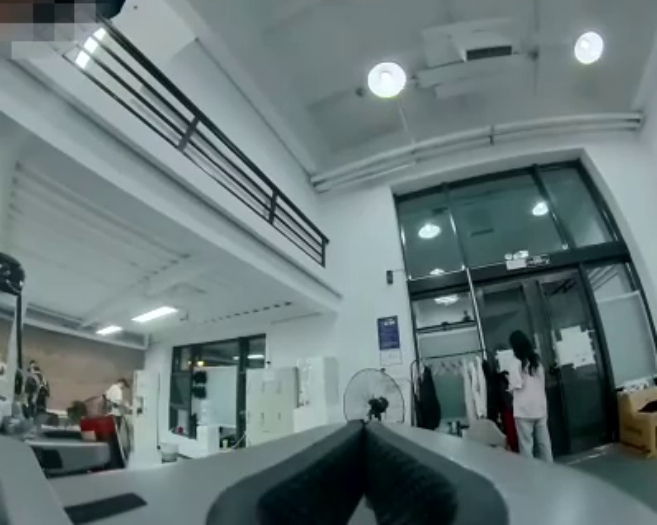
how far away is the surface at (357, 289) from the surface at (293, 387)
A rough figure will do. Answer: About 1.8 m.
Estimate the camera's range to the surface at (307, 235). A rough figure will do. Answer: Roughly 4.2 m from the viewpoint.
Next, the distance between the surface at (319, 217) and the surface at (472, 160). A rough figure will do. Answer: They're about 3.1 m apart.
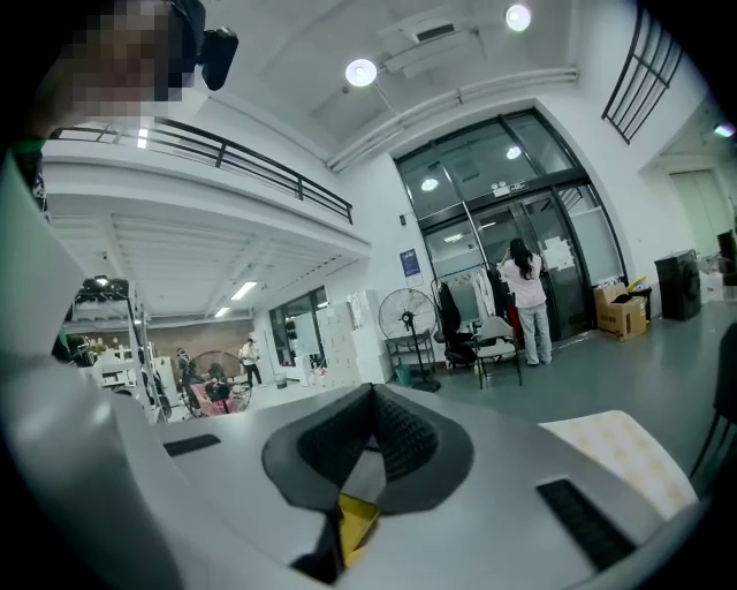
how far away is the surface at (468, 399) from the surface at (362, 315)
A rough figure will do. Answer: About 2.3 m.
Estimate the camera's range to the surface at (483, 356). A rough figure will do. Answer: Roughly 1.9 m from the viewpoint.
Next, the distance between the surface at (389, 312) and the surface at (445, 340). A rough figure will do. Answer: They're about 1.1 m apart.
